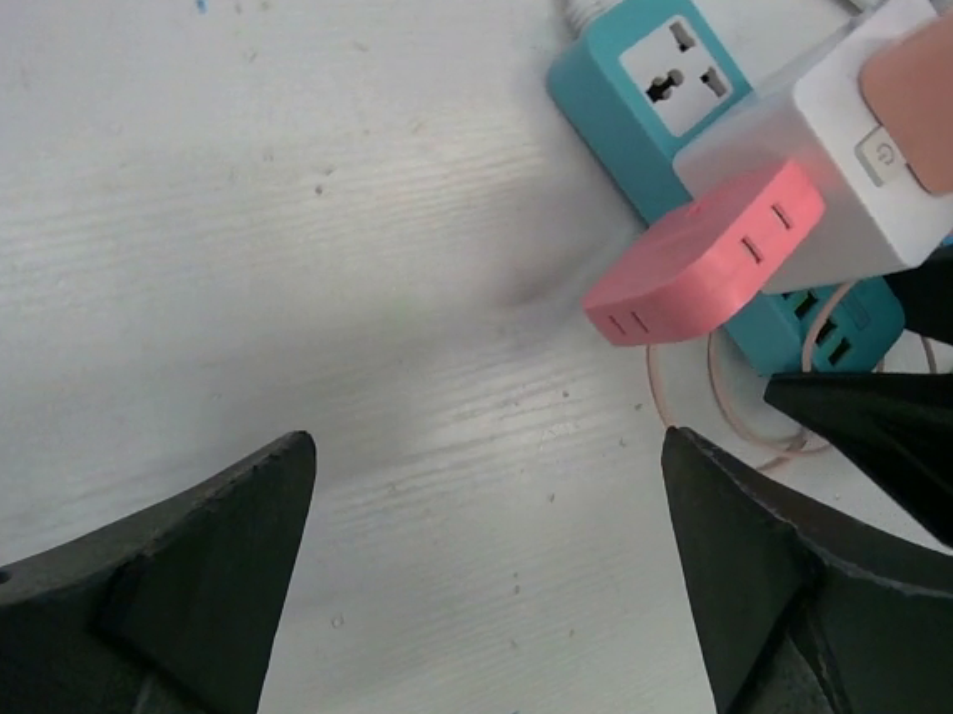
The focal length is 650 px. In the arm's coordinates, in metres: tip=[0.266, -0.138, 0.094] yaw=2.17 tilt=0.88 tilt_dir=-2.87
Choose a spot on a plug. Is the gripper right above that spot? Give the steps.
Plug: at (646, 77)
Going straight down, the gripper lands at: (412, 394)
Offset right in the image ≈ 0.067 m
Offset up in the image ≈ 0.105 m
Image right, in the arm's axes = (cos(yaw), sin(yaw)) = (cos(2.17), sin(2.17)) = (-0.564, 0.826)
Image up, in the arm's axes = (-sin(yaw), cos(yaw)) = (-0.826, -0.564)
Move = offset right · image right + offset up · image up = 0.067 · (-0.564, 0.826) + 0.105 · (-0.826, -0.564) = (-0.125, -0.004) m
Goal = tip + move = (0.266, -0.138) + (-0.125, -0.004) = (0.141, -0.142) m
Length of the move = √((-0.125)² + (-0.004)²) = 0.125 m
Lined up (within 0.02 m)? 0.125 ≥ 0.02, so no
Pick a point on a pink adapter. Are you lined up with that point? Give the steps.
Pink adapter: at (706, 257)
Going straight down, the gripper lands at: (412, 394)
Offset right in the image ≈ 0.046 m
Offset up in the image ≈ 0.040 m
Image right, in the arm's axes = (cos(yaw), sin(yaw)) = (cos(2.17), sin(2.17)) = (-0.564, 0.826)
Image up, in the arm's axes = (-sin(yaw), cos(yaw)) = (-0.826, -0.564)
Move = offset right · image right + offset up · image up = 0.046 · (-0.564, 0.826) + 0.040 · (-0.826, -0.564) = (-0.059, 0.015) m
Goal = tip + move = (0.266, -0.138) + (-0.059, 0.015) = (0.207, -0.123) m
Length of the move = √((-0.059)² + 0.015²) = 0.061 m
Lined up (within 0.02 m)? 0.061 ≥ 0.02, so no
